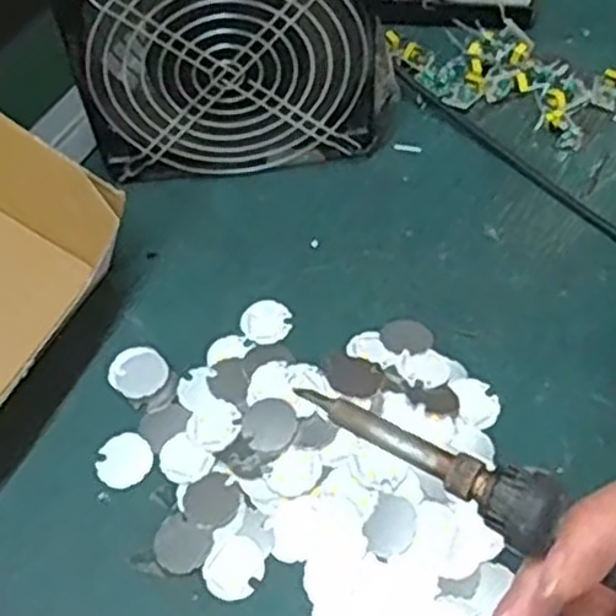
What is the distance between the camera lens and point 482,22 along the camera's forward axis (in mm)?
515

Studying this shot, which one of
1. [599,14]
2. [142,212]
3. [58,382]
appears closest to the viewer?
[58,382]

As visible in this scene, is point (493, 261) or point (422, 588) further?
point (493, 261)

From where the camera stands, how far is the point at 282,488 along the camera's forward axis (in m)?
0.362

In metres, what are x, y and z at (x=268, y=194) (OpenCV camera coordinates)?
(-0.022, -0.063, 0.462)

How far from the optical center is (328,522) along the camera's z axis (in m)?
0.354

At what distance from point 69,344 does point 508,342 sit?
21.0cm

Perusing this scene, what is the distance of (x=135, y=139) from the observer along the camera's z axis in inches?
17.49

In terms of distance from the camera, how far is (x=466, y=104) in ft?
1.593

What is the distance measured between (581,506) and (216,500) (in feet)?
0.580

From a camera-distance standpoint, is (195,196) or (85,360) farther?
(195,196)

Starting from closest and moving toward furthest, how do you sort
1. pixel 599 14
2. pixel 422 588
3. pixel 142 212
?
pixel 422 588
pixel 142 212
pixel 599 14

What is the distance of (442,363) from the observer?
396mm

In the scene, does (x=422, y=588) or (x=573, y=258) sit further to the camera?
(x=573, y=258)

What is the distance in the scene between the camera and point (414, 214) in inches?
17.72

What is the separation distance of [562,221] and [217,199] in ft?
0.603

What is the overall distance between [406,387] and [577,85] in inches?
8.70

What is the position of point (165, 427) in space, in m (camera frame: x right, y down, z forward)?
(-0.065, 0.054, 0.384)

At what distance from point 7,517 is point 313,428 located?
0.450ft

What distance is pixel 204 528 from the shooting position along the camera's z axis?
14.10 inches

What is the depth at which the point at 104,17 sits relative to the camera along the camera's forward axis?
37.9 cm

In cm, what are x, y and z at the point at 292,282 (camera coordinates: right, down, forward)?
(-0.8, -1.3, 43.0)

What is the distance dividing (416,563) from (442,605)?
0.018 m
